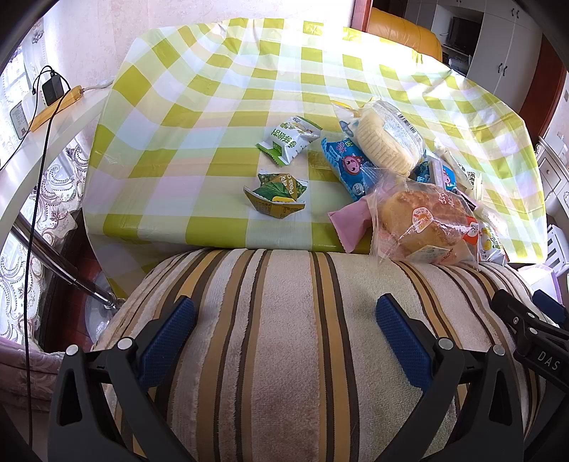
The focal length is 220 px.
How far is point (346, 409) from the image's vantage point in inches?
2.53

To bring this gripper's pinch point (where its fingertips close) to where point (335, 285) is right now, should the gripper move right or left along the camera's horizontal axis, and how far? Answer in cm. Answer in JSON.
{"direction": "right", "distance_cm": 2.9}

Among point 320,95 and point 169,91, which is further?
point 320,95

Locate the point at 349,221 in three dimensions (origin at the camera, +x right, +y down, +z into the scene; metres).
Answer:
(0.054, -0.013, 0.181)

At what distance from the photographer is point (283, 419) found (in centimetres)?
6.3

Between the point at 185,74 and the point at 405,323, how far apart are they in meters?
0.475

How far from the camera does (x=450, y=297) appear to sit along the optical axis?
113 mm

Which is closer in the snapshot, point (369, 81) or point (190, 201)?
point (190, 201)

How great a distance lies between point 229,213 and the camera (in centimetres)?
19.8

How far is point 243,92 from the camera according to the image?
360mm

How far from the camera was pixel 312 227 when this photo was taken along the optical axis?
195 mm

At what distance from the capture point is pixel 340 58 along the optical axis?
43.1 cm

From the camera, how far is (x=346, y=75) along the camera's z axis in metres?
0.428

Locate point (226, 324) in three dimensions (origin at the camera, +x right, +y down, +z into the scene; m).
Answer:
(-0.030, 0.045, 0.103)

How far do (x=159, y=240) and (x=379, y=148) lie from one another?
223 millimetres

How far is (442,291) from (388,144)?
0.130 metres

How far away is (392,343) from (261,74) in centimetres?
53.7

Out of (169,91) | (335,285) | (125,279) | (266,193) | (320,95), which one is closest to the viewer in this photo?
(335,285)

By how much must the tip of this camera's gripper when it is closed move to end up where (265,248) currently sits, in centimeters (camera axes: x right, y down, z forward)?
(-1.7, -2.5, 5.6)

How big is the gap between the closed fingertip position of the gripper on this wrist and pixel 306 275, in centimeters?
1.7

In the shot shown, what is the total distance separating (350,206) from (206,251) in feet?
0.428

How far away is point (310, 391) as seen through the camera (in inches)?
2.87

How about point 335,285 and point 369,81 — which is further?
point 369,81

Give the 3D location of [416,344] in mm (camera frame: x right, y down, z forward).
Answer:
(51, 42, 66)

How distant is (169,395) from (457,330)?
154 millimetres

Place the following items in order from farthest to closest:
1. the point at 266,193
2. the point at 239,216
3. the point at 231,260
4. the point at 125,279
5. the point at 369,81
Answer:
the point at 369,81 → the point at 125,279 → the point at 239,216 → the point at 266,193 → the point at 231,260

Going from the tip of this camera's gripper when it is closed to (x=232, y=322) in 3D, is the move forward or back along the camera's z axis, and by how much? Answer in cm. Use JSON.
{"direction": "back", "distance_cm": 2.7}
